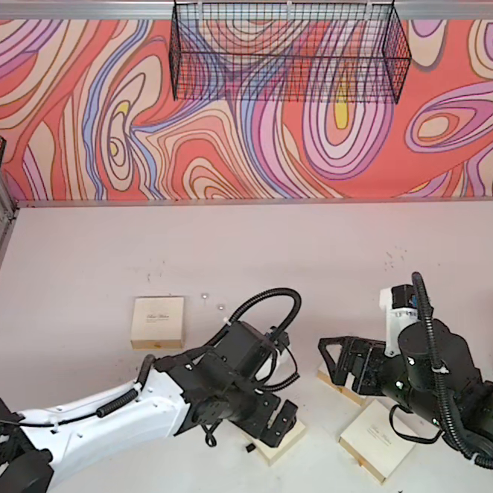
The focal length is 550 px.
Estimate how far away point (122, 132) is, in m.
1.12
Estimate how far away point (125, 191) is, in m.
1.24
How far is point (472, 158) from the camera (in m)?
1.19
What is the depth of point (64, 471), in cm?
46.4
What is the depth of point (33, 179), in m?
1.20
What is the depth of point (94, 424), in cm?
50.3
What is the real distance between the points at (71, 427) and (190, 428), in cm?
17.3
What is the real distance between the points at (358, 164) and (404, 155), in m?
0.10
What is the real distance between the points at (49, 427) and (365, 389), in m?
0.38
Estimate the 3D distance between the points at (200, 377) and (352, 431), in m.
0.35
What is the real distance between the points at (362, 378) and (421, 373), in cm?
10.5
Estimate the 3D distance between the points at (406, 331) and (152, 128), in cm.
71.3
